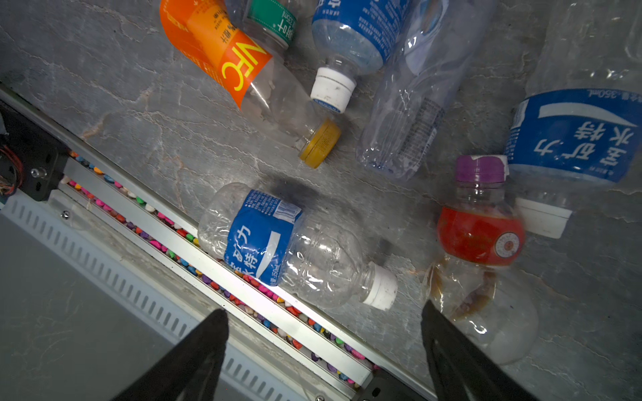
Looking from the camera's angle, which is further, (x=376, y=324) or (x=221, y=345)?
(x=376, y=324)

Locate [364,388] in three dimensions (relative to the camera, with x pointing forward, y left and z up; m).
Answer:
(0.228, -0.040, -0.185)

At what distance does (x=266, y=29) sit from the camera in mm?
179

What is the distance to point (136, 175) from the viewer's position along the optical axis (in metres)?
0.248

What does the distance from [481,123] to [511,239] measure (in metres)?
0.098

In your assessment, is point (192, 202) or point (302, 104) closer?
point (302, 104)

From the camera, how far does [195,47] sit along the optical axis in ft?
0.550

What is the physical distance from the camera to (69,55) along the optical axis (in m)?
0.245

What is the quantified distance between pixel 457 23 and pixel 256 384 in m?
0.367

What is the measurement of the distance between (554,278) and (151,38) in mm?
442

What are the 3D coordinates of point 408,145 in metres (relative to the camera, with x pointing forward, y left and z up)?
(0.159, -0.059, 0.031)

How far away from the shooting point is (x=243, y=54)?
5.91 inches

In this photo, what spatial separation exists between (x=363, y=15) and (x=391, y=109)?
0.057 m

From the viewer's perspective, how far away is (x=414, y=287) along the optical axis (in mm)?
218

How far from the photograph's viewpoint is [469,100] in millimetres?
196

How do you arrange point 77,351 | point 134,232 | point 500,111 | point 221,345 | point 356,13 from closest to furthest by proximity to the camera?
point 221,345
point 356,13
point 500,111
point 134,232
point 77,351

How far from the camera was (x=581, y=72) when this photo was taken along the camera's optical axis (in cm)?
14.5
